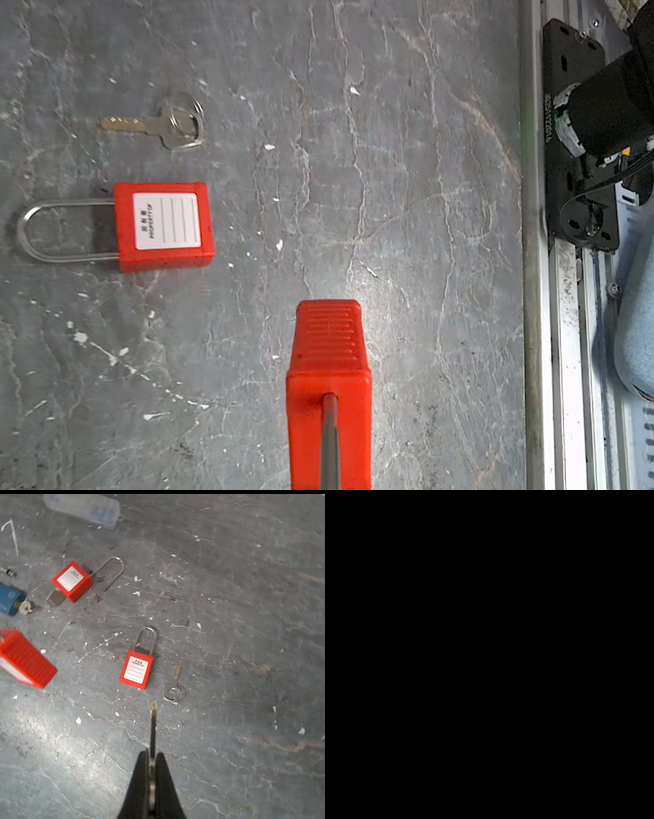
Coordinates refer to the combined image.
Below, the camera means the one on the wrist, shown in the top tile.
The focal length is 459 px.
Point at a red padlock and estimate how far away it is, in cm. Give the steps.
Location: (327, 389)
Opposite edges: (286, 401), (371, 401)
Size in pixels = 371 - 286 = 85 px
True size ≈ 2.0 cm
Distance from the camera = focal length × true size / size in pixels = 459 × 2.0 / 85 = 10.8 cm
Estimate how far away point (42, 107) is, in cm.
23.7
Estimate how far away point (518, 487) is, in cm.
29.9
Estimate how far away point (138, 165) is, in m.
0.250
